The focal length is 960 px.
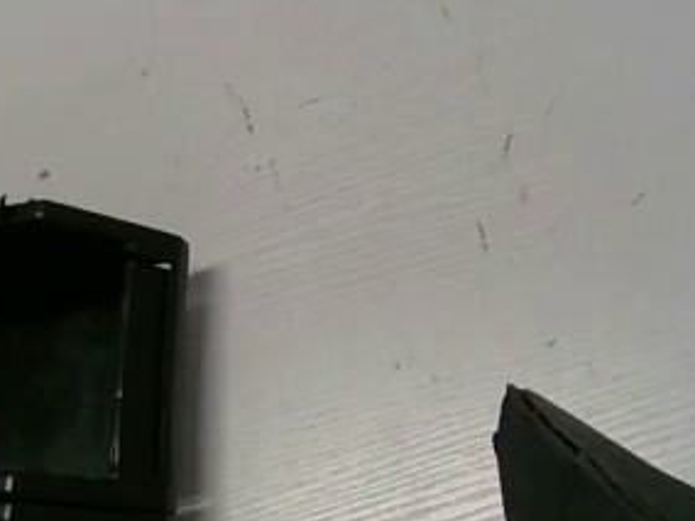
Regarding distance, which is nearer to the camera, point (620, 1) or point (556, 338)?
point (556, 338)

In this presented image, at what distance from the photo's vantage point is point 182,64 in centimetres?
49.2

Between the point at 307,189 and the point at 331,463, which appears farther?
the point at 307,189

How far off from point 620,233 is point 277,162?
6.21 inches

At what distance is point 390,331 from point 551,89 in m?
0.129

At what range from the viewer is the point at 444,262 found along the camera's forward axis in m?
0.409

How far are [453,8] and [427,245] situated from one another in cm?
12.2

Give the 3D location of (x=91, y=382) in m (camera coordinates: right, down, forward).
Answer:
(-0.117, 0.056, 0.431)

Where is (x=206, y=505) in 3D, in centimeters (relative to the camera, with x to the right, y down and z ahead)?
(-5.9, 10.2, 39.3)

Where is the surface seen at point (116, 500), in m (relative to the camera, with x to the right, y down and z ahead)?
(-0.088, 0.091, 0.355)

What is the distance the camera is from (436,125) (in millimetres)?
437

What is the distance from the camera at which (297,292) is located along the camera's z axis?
422 mm

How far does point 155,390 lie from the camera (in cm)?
38.6

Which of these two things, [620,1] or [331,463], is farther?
[620,1]

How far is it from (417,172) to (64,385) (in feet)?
0.616

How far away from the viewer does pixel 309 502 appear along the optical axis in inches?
15.05

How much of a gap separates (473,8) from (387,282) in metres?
0.140

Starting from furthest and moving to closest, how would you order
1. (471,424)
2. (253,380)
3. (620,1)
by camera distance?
(620,1)
(253,380)
(471,424)

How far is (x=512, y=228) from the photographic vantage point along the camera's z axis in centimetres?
40.7

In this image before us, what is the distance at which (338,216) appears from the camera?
1.417 feet

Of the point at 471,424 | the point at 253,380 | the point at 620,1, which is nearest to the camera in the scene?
the point at 471,424

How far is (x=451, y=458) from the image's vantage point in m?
0.374

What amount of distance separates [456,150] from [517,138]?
1.05 inches
